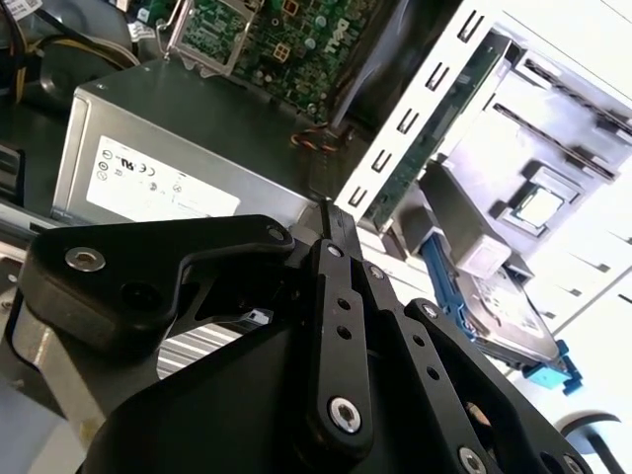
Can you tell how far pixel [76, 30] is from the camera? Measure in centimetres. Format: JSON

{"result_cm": 30.9}

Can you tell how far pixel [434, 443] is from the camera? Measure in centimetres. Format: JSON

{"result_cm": 6.5}

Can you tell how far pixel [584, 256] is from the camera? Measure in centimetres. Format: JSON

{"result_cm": 42.2}

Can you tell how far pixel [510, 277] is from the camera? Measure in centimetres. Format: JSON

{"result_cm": 37.8}

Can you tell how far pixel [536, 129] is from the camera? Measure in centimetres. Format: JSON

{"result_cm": 33.9}

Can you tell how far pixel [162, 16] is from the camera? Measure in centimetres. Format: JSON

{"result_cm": 29.4}

